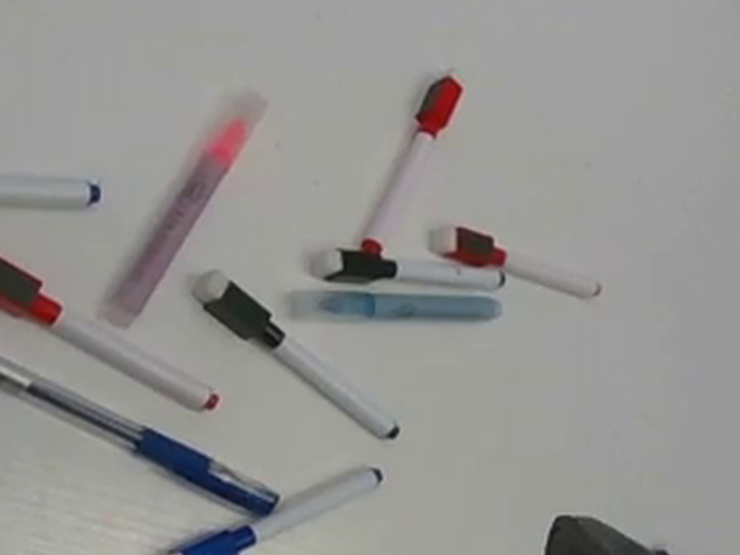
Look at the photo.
[request] Could you estimate how far the light blue barrel located at (x=408, y=305) is from the camera, in centimeters? Digits only.
[reply] 46.7
[request] Could you estimate how far point (x=181, y=151) is from the camera, in centimeters? Digits only.
[reply] 42.0
[request] Could you estimate how far point (x=223, y=278) is from the camera, in centimeters? Digits only.
[reply] 40.7
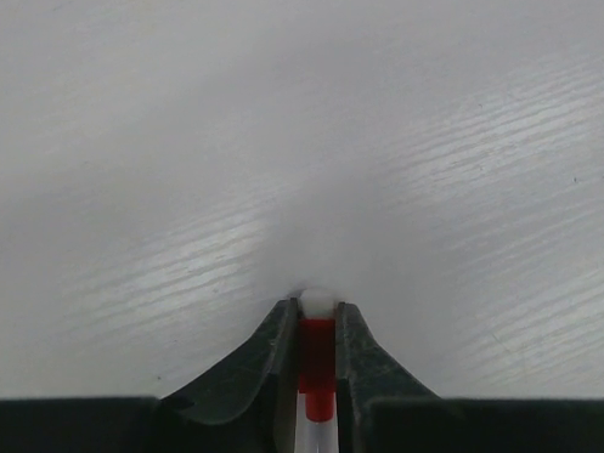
[request] Could you estimate how far the red cap located at (x=319, y=367) is from the camera, in centimeters? Digits only.
[reply] 13.7
[request] Could you estimate how far point (x=250, y=68) is from the camera, in centimeters? Digits only.
[reply] 14.3
[request] Could you estimate how far point (x=538, y=264) is from the camera, in centimeters? Digits only.
[reply] 14.4
